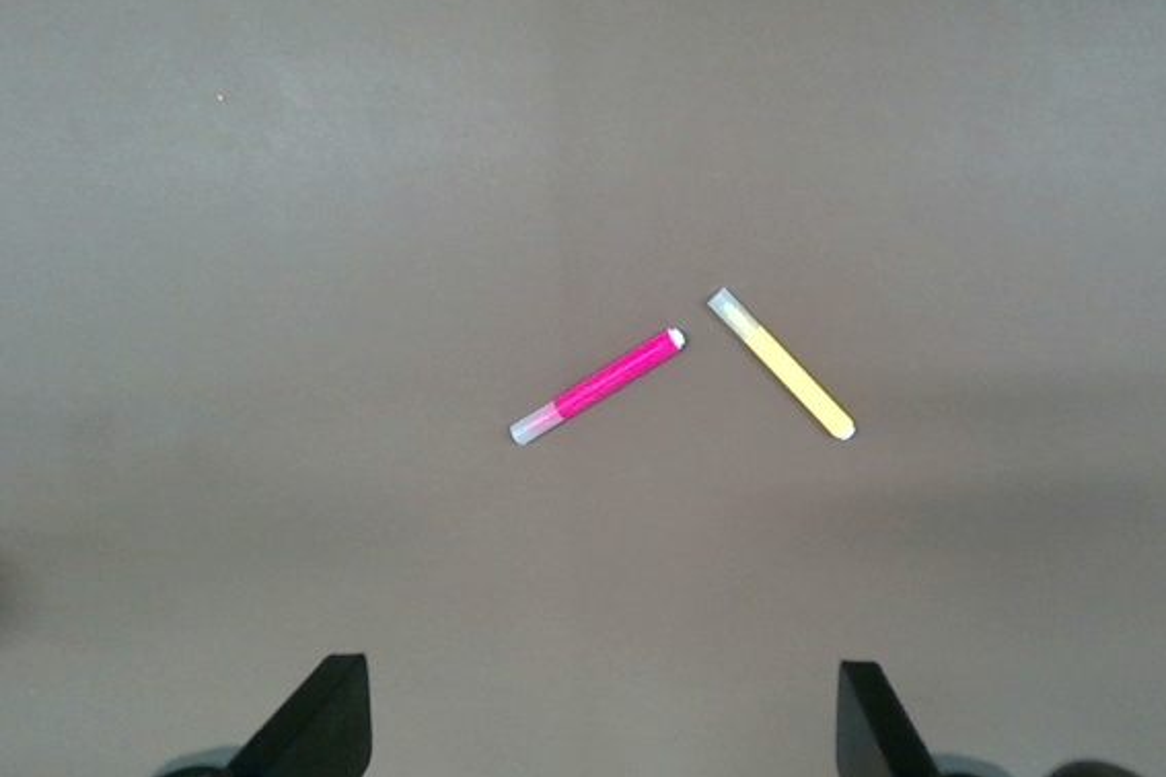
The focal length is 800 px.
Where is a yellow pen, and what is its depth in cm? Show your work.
Position in the image: (724, 303)
Opposite edges: (715, 294), (850, 435)
Size in pixels = sqrt((850 - 715)**2 + (435 - 294)**2) = 195 px
Actual size ~ 13.3 cm
Distance from the camera = focal length * actual size / size in pixels = 800 * 13.3 / 195 = 54.6 cm
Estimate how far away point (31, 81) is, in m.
0.507
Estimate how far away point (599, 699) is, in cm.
59.6
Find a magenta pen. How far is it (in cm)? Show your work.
Position in the image: (661, 348)
Opposite edges: (515, 437), (681, 335)
Size in pixels = sqrt((681 - 515)**2 + (437 - 335)**2) = 195 px
Actual size ~ 13.5 cm
Distance from the camera = focal length * actual size / size in pixels = 800 * 13.5 / 195 = 55.4 cm
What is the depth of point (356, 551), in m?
0.574
